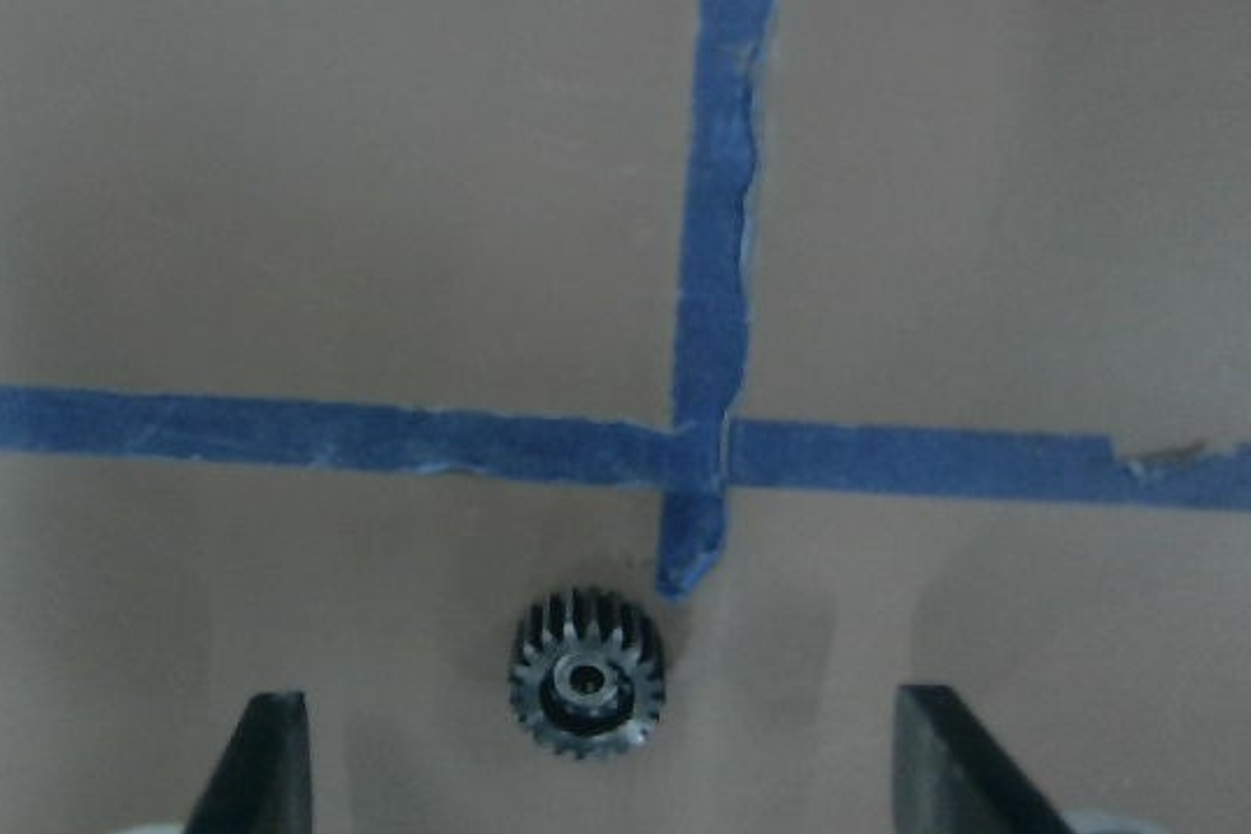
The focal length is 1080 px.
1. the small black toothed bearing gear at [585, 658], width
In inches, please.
0.8 in
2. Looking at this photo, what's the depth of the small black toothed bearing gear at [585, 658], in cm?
15.1 cm
